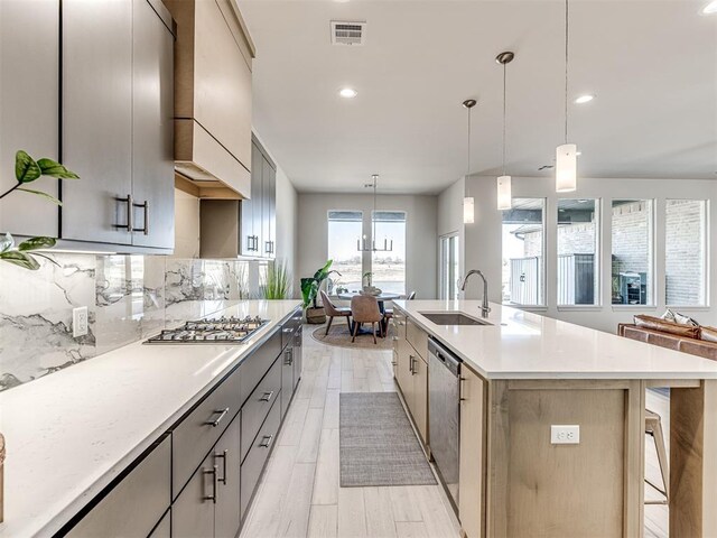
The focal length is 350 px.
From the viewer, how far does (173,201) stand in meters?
1.60

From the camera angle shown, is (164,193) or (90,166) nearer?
(90,166)

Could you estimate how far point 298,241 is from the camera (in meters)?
8.18

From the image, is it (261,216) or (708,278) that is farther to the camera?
(708,278)

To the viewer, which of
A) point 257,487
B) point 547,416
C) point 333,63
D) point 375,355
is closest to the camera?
point 547,416

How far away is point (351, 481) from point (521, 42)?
3.21 metres

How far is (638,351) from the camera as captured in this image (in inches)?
67.6

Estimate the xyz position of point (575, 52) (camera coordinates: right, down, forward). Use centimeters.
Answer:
(163, -163, 265)

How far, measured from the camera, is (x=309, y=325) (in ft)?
25.1

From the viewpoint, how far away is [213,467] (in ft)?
4.34

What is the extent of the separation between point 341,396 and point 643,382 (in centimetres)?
269

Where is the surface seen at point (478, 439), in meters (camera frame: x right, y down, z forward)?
(0.50, 0.72, 1.48)

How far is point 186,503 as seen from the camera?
1.12 meters

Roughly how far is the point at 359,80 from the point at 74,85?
8.17 ft

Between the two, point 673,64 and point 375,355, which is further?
point 375,355

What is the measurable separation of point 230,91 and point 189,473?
6.18 ft

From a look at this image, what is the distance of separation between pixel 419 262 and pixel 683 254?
4.98 m

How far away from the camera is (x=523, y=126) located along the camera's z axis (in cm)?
411

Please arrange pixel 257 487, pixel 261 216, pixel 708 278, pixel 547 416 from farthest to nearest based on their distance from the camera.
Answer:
pixel 708 278, pixel 261 216, pixel 257 487, pixel 547 416

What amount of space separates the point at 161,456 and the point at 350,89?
3133mm

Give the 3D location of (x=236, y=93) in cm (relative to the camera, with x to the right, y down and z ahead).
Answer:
(-73, -105, 212)

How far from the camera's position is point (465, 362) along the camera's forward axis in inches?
66.6

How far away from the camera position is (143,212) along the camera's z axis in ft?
4.37
